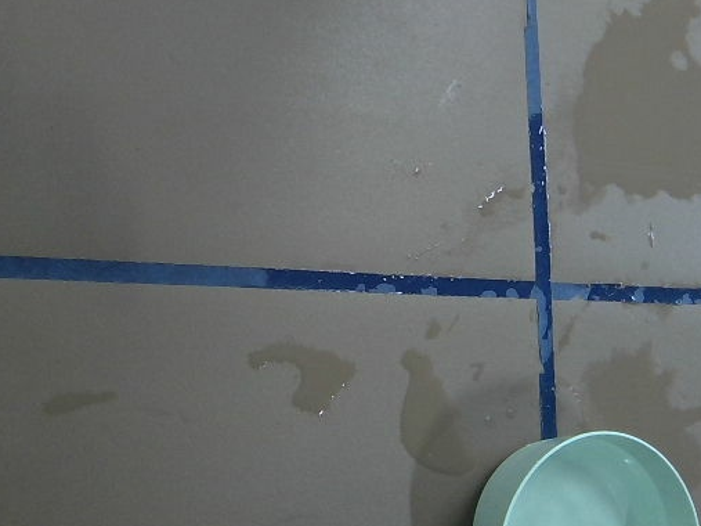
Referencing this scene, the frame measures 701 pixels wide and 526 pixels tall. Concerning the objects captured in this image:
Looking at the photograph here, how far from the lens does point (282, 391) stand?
1.024 feet

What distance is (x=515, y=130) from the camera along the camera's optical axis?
0.37 metres

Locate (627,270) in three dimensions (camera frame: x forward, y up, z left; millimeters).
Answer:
(390, -4, -166)

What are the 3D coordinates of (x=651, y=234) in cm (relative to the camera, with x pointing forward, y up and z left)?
(39.9, 1.8, -18.6)

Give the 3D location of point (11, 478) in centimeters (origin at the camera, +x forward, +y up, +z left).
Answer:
(27.0, -9.0, 14.2)

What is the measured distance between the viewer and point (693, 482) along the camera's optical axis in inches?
15.38

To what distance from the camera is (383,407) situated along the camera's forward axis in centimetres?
32.9

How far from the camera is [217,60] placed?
317 mm

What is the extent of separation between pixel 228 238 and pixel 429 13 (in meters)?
0.17

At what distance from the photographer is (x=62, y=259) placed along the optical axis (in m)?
0.28

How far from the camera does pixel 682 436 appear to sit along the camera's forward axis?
0.39m

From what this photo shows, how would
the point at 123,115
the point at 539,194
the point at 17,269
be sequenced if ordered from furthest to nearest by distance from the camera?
the point at 539,194 > the point at 123,115 > the point at 17,269

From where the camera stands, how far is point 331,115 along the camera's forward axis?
1.098ft

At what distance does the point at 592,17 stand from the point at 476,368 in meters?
0.23

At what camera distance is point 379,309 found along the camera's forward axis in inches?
13.12

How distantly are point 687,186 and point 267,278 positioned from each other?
28.1 cm

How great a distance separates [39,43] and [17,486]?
19.5 cm

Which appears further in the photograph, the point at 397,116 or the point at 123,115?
the point at 397,116

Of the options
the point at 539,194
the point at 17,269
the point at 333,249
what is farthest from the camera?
the point at 539,194

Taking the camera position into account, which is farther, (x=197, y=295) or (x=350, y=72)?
(x=350, y=72)

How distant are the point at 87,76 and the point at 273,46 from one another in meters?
0.09

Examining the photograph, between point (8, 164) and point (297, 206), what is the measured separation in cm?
13.3

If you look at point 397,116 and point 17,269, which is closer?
point 17,269
